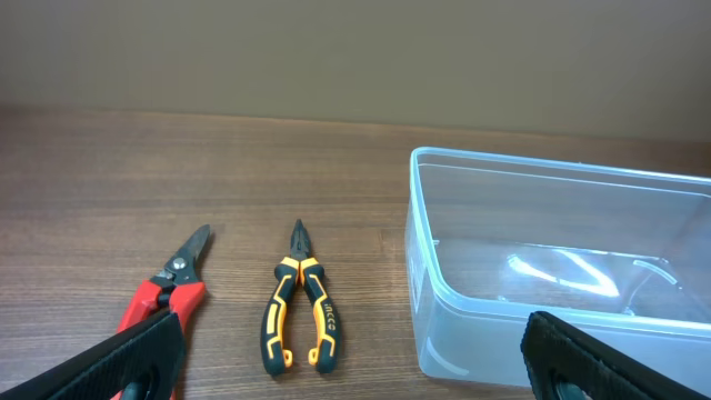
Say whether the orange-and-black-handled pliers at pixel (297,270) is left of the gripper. Yes
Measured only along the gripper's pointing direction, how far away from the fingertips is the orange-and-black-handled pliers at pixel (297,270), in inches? 7.0 in
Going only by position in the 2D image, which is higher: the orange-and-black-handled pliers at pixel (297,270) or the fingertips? The orange-and-black-handled pliers at pixel (297,270)
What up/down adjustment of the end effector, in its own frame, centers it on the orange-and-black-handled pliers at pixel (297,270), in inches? Down by 4.5 in
